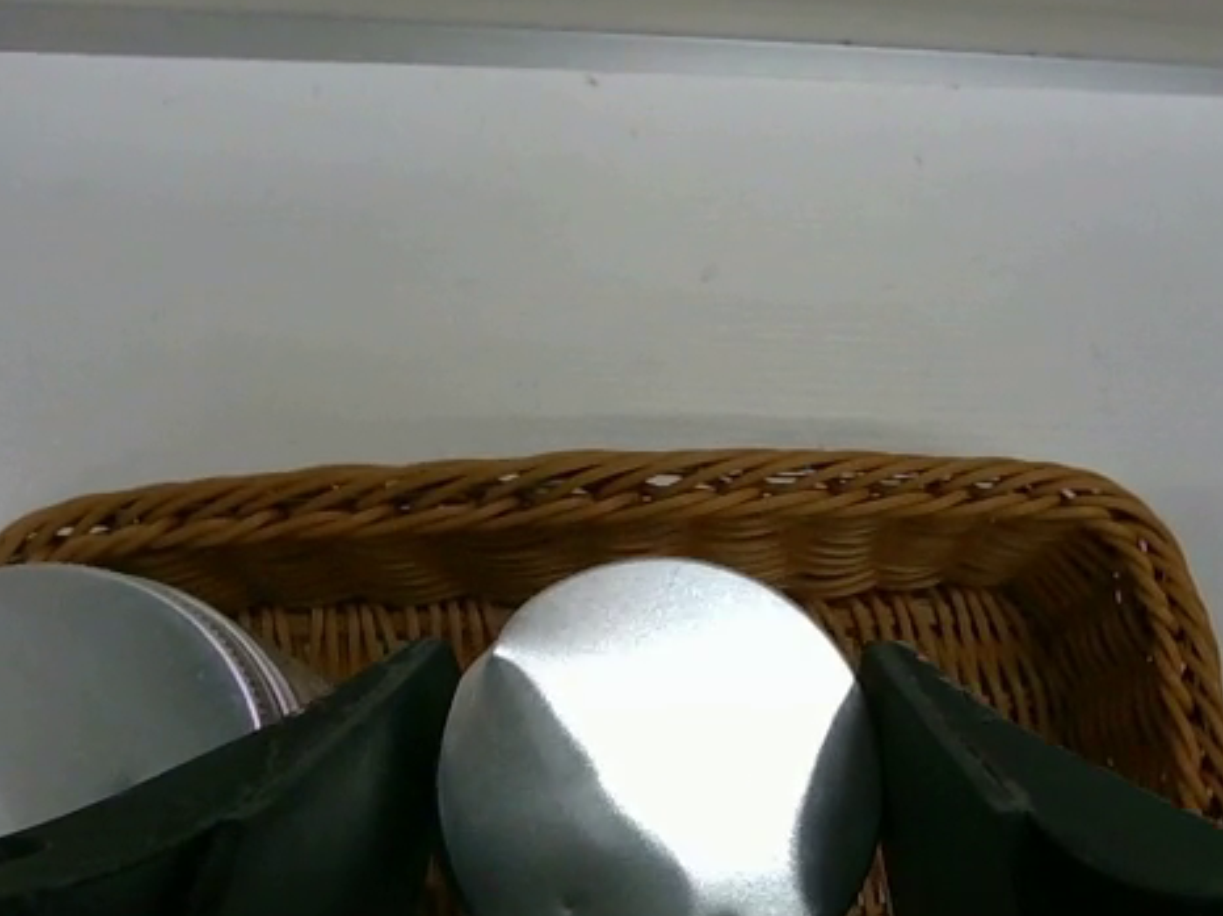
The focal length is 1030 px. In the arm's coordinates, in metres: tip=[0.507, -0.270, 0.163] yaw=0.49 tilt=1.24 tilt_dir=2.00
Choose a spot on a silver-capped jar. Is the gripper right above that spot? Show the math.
Silver-capped jar: at (660, 765)
Where the gripper would land: (656, 664)
Error right in the picture ≈ -0.001 m
Error up in the picture ≈ -0.017 m
Picture right, in the arm's axes = (cos(yaw), sin(yaw)) = (cos(0.49), sin(0.49)) = (0.882, 0.471)
Picture up, in the arm's axes = (-sin(yaw), cos(yaw)) = (-0.471, 0.882)
Move = error right × picture right + error up × picture up = -0.001 × (0.882, 0.471) + (-0.017) × (-0.471, 0.882) = (0.007, -0.015) m
Goal = tip + move = (0.507, -0.270) + (0.007, -0.015) = (0.514, -0.285) m
Length of the move = √(0.007² + (-0.015)²) = 0.017 m
Lined up (within 0.02 m)? 0.017 < 0.02, so yes
